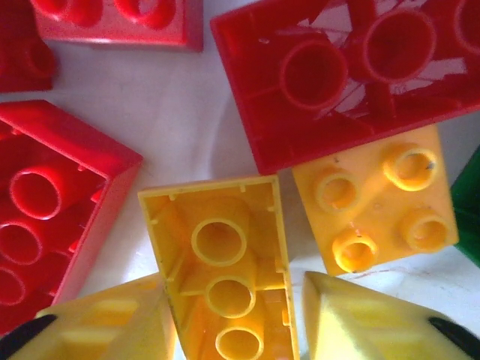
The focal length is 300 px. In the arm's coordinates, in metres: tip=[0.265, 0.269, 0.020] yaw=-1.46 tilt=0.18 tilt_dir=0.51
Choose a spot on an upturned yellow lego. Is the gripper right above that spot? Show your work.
Upturned yellow lego: at (221, 262)
Spot straight below the gripper: (242, 285)
Offset right in the picture: about -0.004 m
Offset up in the picture: about 0.021 m
Picture right, in the arm's axes = (cos(yaw), sin(yaw)) = (cos(-1.46), sin(-1.46)) = (0.111, -0.994)
Picture up, in the arm's axes = (-sin(yaw), cos(yaw)) = (0.994, 0.111)
Move = offset right * picture right + offset up * picture up = -0.004 * (0.111, -0.994) + 0.021 * (0.994, 0.111) = (0.020, 0.006) m
Goal = tip + move = (0.265, 0.269) + (0.020, 0.006) = (0.285, 0.275) m
Distance to move = sqrt(0.020^2 + 0.006^2) = 0.021 m
Lined up (within 0.02 m)? 0.021 >= 0.02, so no
